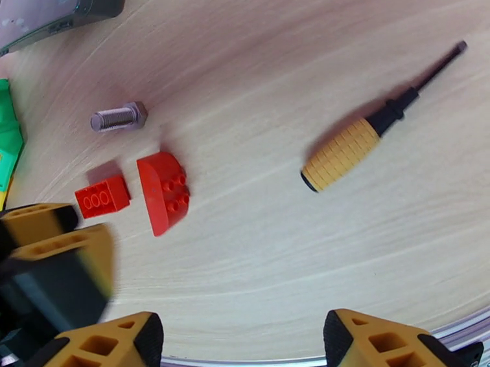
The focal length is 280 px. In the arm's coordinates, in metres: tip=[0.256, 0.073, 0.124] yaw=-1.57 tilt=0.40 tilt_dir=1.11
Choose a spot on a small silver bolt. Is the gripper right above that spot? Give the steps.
Small silver bolt: at (130, 116)
Spot straight below the gripper: (301, 213)
Error right in the image ~ -0.135 m
Error up in the image ~ 0.072 m
Image right, in the arm's axes = (cos(yaw), sin(yaw)) = (cos(-1.57), sin(-1.57)) = (0.001, -1.000)
Image up, in the arm's axes = (-sin(yaw), cos(yaw)) = (1.000, 0.001)
Move = error right * image right + error up * image up = -0.135 * (0.001, -1.000) + 0.072 * (1.000, 0.001) = (0.072, 0.135) m
Target = tip + move = (0.256, 0.073) + (0.072, 0.135) = (0.328, 0.208) m
Length of the move = sqrt(0.072**2 + 0.135**2) = 0.153 m
Lined up (within 0.02 m)? 0.153 >= 0.02, so no
